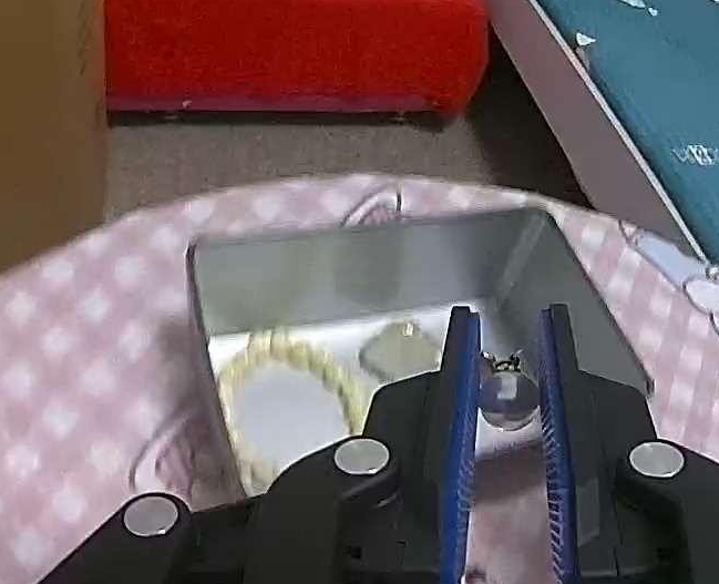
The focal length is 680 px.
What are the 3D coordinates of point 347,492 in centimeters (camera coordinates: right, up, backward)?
(-0.2, -2.5, -8.2)

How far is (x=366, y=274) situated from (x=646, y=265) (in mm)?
177

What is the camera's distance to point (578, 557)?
7.1cm

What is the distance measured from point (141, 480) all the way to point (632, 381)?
0.604ft

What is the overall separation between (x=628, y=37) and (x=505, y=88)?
1.684ft

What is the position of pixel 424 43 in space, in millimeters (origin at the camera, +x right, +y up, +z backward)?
(121, 486, -1283)

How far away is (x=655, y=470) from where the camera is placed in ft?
0.251

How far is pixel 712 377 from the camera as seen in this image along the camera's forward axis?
0.316 metres

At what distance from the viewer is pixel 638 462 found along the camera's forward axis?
78 millimetres

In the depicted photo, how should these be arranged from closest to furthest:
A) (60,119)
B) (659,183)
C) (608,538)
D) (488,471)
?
(608,538)
(488,471)
(60,119)
(659,183)

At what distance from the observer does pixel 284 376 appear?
0.918ft

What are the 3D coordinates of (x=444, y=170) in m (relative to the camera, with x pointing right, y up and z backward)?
(0.182, 0.260, -1.444)

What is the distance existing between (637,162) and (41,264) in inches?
34.64

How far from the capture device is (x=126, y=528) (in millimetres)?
78

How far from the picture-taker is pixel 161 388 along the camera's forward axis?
0.884 feet

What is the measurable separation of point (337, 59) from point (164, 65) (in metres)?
0.337

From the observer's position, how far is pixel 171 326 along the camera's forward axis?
287 mm

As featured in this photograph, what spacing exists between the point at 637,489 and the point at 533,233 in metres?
0.213

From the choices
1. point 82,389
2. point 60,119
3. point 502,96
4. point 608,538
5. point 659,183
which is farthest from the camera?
point 502,96

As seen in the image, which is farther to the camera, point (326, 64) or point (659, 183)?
point (326, 64)

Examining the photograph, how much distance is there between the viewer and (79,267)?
29.3 cm

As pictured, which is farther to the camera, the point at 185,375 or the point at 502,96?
the point at 502,96

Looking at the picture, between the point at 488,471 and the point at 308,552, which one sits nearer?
the point at 308,552
